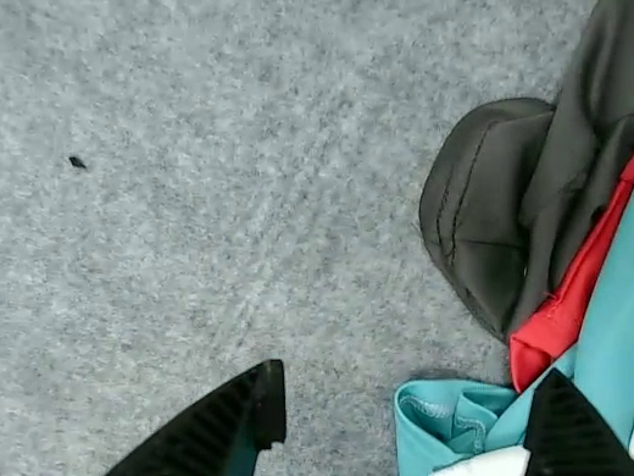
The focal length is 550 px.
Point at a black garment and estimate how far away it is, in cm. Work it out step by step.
Location: (521, 182)
Opposite edges: (502, 100), (617, 178)
Span in pixels = √((617 - 502)² + (178 - 100)²) = 139 px
Physical span ≈ 4.8 cm
Distance = focal length × physical span / span in pixels = 550 × 4.8 / 139 = 19.0 cm
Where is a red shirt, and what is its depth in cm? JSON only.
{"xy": [548, 335], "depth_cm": 21.6}
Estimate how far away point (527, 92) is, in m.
0.20
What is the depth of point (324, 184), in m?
0.21
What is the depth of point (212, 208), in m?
0.22
